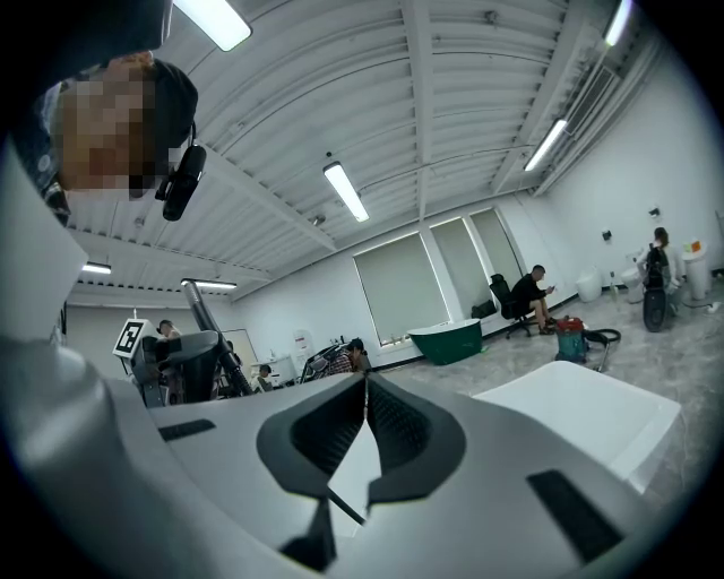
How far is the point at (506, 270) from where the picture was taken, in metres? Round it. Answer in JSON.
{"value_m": 2.92}
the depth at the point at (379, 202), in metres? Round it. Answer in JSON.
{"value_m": 2.78}
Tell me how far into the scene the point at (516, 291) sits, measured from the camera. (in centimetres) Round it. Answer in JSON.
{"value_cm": 226}
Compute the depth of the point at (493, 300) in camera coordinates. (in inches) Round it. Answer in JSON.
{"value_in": 115}
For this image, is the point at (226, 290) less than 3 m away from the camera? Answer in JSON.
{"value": false}
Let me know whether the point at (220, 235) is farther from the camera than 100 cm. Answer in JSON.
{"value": true}
